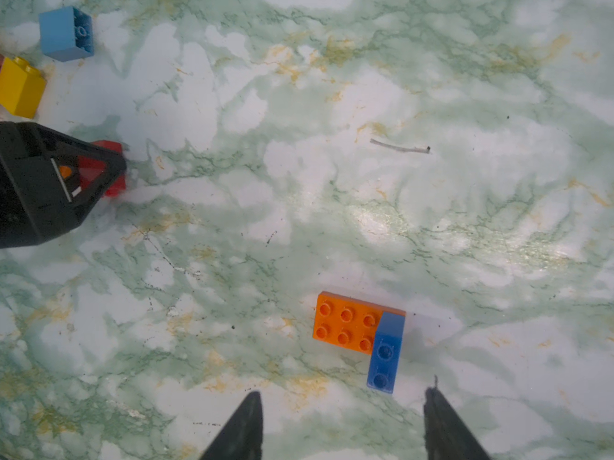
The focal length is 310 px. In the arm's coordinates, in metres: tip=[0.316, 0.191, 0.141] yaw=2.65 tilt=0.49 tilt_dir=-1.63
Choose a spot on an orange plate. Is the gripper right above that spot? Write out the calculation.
Orange plate: at (346, 318)
Spot straight below the gripper: (381, 309)
Error right in the image ~ -0.024 m
Error up in the image ~ -0.007 m
Image right, in the arm's axes = (cos(yaw), sin(yaw)) = (cos(2.65), sin(2.65)) = (-0.882, 0.472)
Image up, in the arm's axes = (-sin(yaw), cos(yaw)) = (-0.472, -0.882)
Move = error right * image right + error up * image up = -0.024 * (-0.882, 0.472) + (-0.007) * (-0.472, -0.882) = (0.024, -0.005) m
Goal = tip + move = (0.316, 0.191) + (0.024, -0.005) = (0.340, 0.186) m
Distance to move = sqrt(0.024**2 + (-0.005)**2) = 0.025 m
Lined up (within 0.02 m)? 0.025 >= 0.02, so no
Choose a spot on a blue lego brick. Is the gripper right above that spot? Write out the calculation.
Blue lego brick: at (65, 25)
Spot straight below the gripper: (381, 309)
Error right in the image ~ -0.262 m
Error up in the image ~ 0.206 m
Image right, in the arm's axes = (cos(yaw), sin(yaw)) = (cos(2.65), sin(2.65)) = (-0.882, 0.472)
Image up, in the arm's axes = (-sin(yaw), cos(yaw)) = (-0.472, -0.882)
Move = error right * image right + error up * image up = -0.262 * (-0.882, 0.472) + 0.206 * (-0.472, -0.882) = (0.134, -0.305) m
Goal = tip + move = (0.316, 0.191) + (0.134, -0.305) = (0.450, -0.114) m
Distance to move = sqrt(0.134**2 + (-0.305)**2) = 0.333 m
Lined up (within 0.02 m)? 0.333 >= 0.02, so no
